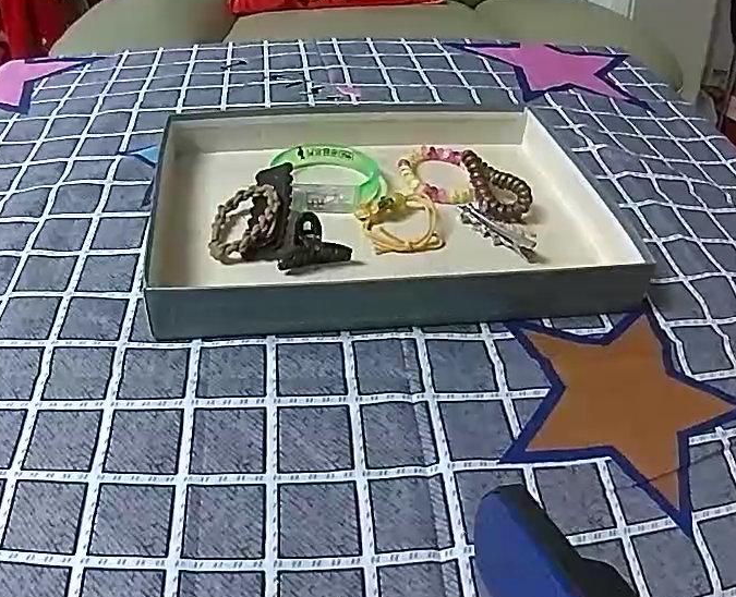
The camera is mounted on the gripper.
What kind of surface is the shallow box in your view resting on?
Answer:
A checked cloth with star shapes
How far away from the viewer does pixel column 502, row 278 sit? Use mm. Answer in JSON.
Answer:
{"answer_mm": 353}
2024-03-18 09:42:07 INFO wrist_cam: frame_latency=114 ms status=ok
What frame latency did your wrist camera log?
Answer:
The logged frame latency was 114 ms.
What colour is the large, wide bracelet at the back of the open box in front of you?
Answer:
The wide bracelet is bright green.
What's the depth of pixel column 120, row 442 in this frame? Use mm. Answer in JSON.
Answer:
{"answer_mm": 289}
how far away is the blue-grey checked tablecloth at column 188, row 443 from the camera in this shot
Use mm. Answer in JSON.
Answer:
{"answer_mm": 294}
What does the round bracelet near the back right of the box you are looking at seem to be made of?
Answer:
Small beads
